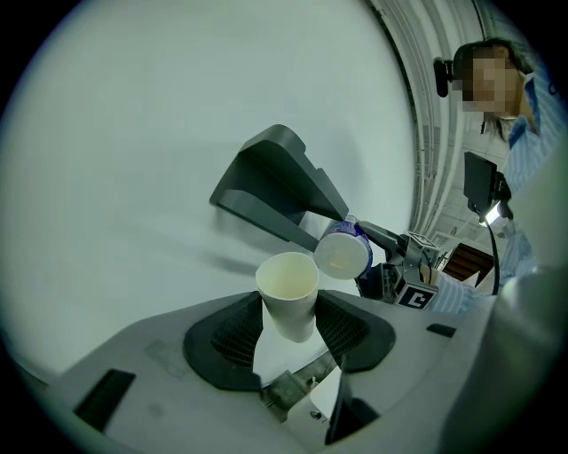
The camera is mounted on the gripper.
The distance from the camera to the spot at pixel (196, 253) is 17.1 centimeters.
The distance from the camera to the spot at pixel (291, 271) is 9.6 centimeters.
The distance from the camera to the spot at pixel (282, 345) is 42.3 centimeters.
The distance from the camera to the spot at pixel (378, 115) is 36.5 centimeters.
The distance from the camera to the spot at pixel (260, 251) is 23.8 centimeters.
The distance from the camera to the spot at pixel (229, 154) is 15.9 centimeters.
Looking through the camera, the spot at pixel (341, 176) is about 31.5 centimeters away.
